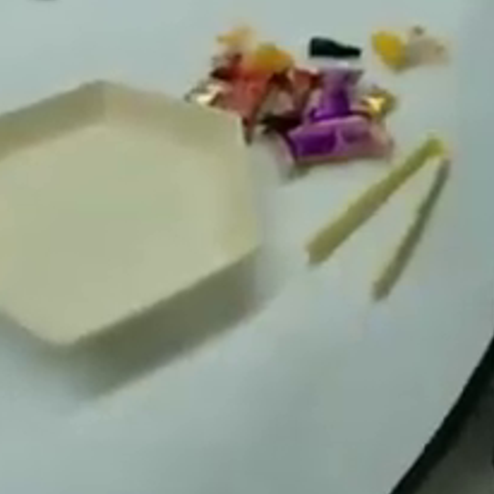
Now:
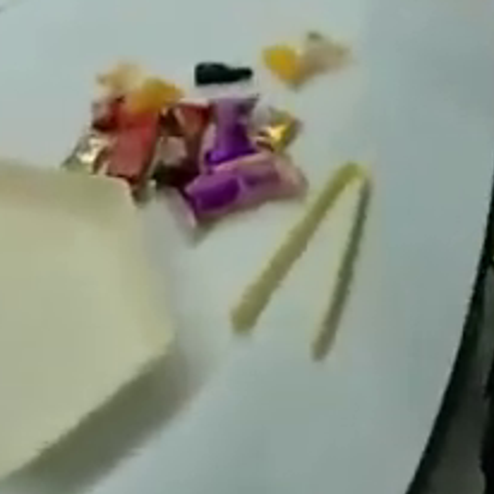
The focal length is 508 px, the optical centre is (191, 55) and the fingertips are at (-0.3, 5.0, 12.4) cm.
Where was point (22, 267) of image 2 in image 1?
[125, 178]
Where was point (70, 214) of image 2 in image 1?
[176, 139]
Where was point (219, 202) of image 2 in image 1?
[317, 150]
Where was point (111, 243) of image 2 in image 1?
[211, 166]
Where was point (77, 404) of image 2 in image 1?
[146, 293]
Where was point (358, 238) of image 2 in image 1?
[431, 205]
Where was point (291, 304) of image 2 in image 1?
[363, 247]
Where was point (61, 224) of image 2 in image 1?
[165, 146]
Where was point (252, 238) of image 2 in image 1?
[339, 186]
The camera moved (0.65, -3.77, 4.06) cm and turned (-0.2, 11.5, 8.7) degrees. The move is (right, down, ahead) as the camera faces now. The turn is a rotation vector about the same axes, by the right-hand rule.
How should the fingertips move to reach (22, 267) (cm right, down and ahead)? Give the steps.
In image 1: (125, 178)
Lens distortion: too large to triangulate
Estimated depth ≈ 28.2 cm
Right of the camera ≈ -10.4 cm
Down from the camera ≈ 13.1 cm
Offset = (right, down, depth) − fingertips = (-10.4, 13.1, 28.2) − (-0.3, 5.0, 12.4) = (-10.1, 8.1, 15.8) cm
Between the fingers? no
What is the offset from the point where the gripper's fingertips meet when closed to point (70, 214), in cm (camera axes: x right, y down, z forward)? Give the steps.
In image 1: (176, 139)
Lens distortion: too large to triangulate
Estimated depth ≈ 31.3 cm
Right of the camera ≈ -7.9 cm
Down from the camera ≈ 10.4 cm
Offset = (right, down, depth) − fingertips = (-7.9, 10.4, 31.3) − (-0.3, 5.0, 12.4) = (-7.6, 5.4, 18.9) cm
Between the fingers? no
